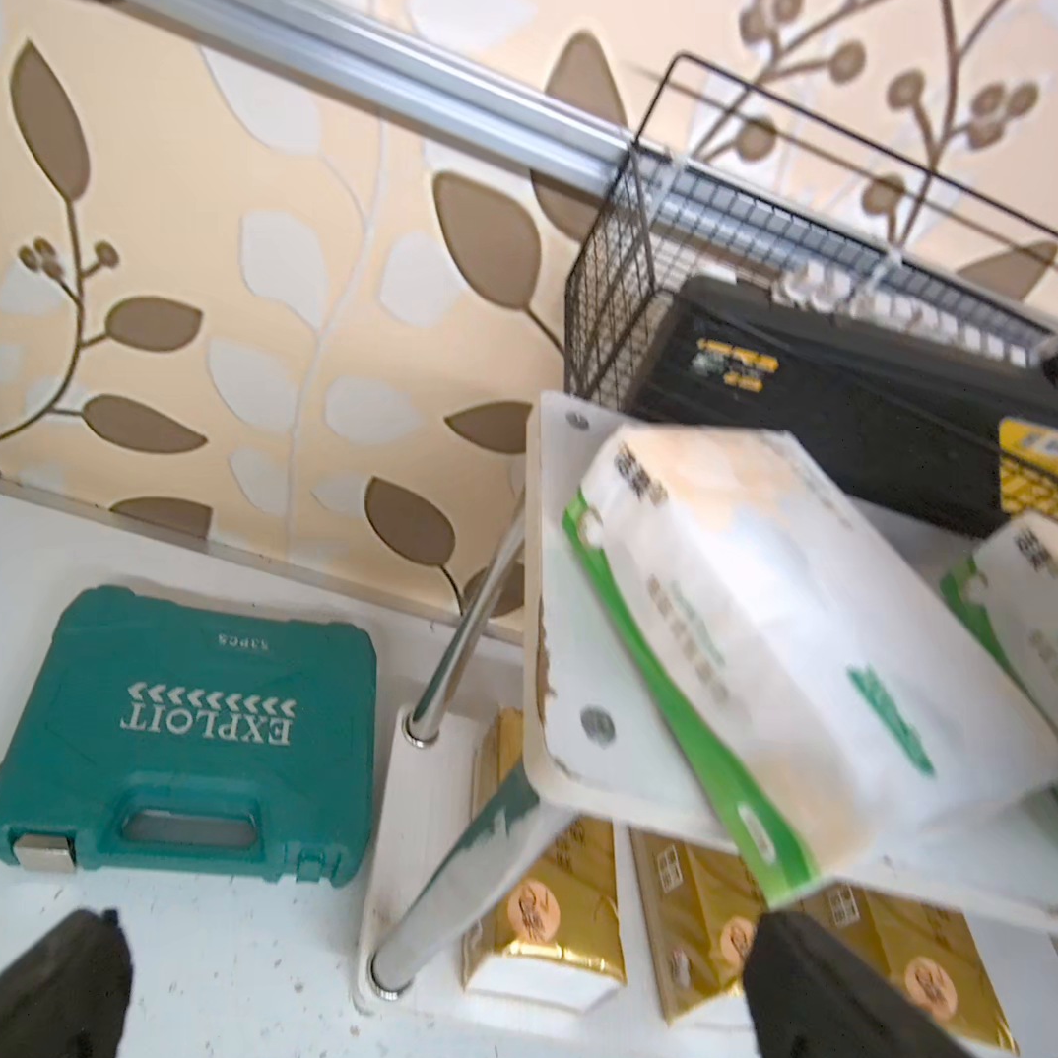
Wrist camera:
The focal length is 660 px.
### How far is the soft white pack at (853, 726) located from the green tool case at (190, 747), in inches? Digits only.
16.4

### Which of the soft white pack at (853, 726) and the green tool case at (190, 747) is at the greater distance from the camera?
green tool case

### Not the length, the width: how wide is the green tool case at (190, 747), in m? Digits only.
0.241

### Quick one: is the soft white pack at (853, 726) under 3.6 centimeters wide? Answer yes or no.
No.

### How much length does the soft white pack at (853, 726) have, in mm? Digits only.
130

